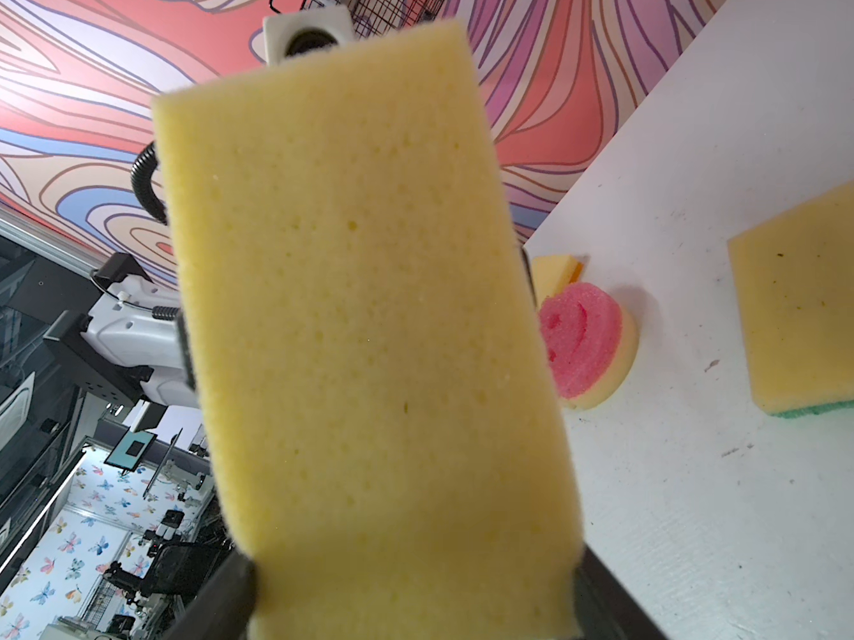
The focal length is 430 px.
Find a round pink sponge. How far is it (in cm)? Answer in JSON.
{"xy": [588, 329], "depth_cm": 35.8}
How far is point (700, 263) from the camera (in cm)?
33.5
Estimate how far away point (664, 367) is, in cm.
32.1
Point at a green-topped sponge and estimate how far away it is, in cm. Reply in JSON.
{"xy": [839, 345], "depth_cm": 21.6}
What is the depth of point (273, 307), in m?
0.086
